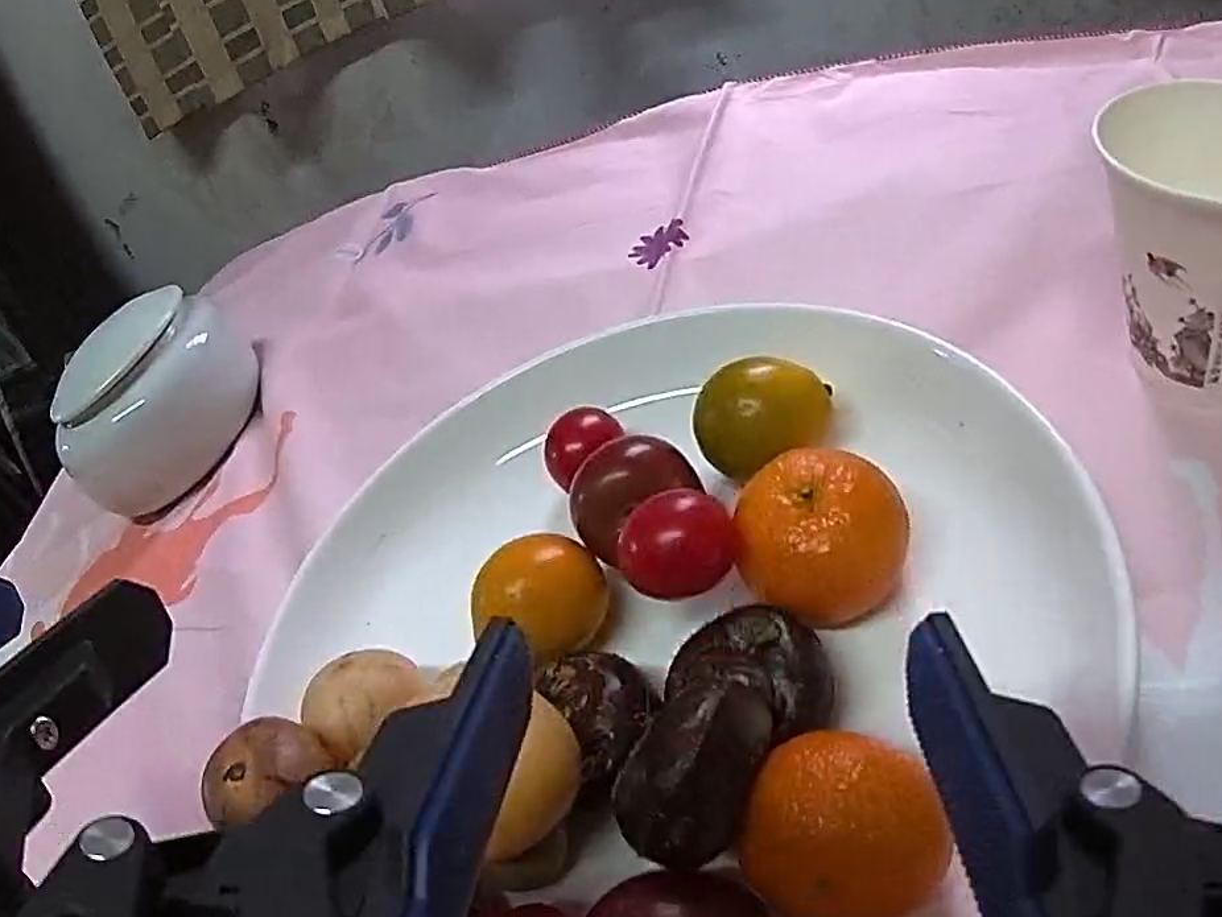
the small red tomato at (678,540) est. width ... 0.03 m
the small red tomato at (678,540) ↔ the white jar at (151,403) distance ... 0.33 m
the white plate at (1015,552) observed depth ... 0.20 m
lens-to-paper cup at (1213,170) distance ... 0.21 m
